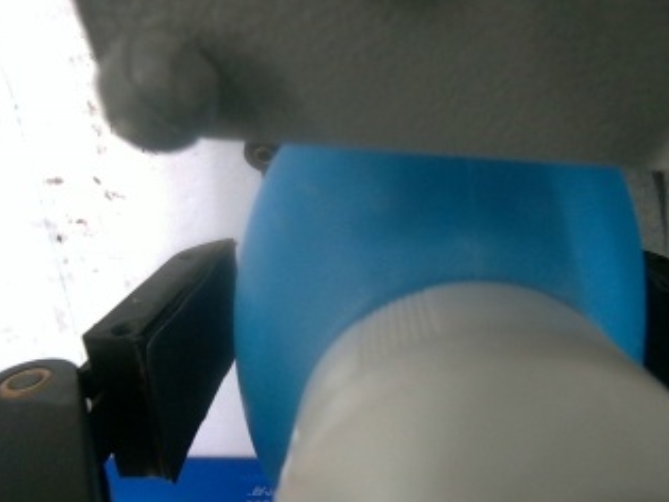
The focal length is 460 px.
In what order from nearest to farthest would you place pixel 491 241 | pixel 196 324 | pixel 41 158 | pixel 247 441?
pixel 491 241 → pixel 196 324 → pixel 41 158 → pixel 247 441

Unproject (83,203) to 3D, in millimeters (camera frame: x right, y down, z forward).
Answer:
(-133, -25, 255)

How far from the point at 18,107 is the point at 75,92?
3.2 centimetres

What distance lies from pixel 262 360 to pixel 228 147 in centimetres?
18.2

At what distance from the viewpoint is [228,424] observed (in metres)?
0.29

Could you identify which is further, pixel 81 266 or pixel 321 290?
pixel 81 266

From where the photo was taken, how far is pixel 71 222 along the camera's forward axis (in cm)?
25.9

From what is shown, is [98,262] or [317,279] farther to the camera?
[98,262]

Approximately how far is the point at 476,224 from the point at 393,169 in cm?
1.4

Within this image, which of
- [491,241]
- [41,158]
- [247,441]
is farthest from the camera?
[247,441]

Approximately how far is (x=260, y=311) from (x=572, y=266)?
0.05 meters

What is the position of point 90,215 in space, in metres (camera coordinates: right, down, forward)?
(-0.130, -0.019, 0.257)

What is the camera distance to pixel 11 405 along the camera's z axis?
65 mm

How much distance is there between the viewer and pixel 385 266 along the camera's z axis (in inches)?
2.67

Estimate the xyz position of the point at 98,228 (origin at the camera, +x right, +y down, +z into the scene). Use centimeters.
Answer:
(-12.7, -1.2, 25.9)

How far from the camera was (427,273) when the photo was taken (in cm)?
6.6

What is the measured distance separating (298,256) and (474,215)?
0.03 metres

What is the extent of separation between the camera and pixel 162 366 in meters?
0.08

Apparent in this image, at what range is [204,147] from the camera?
0.24 metres

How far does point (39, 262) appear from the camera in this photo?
0.27 metres

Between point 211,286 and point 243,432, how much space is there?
0.755 feet

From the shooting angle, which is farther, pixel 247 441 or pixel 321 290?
pixel 247 441

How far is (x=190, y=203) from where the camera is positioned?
0.819 feet
